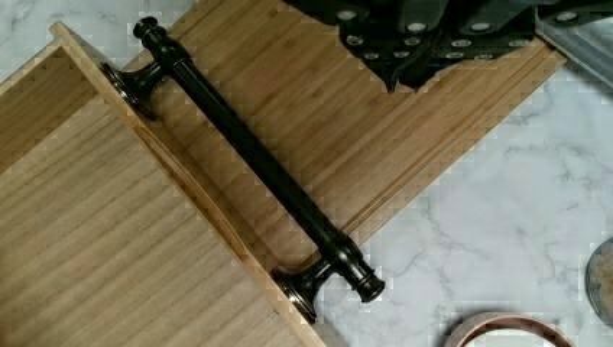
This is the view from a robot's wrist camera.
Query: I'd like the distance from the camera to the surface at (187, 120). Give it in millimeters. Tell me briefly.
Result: About 446 mm from the camera.
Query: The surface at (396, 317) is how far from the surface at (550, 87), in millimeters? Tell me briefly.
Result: Just about 273 mm.
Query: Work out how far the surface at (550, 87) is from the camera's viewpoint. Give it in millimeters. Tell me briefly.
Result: Roughly 447 mm from the viewpoint.
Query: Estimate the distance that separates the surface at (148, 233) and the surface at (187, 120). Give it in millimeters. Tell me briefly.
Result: Around 116 mm, point to point.
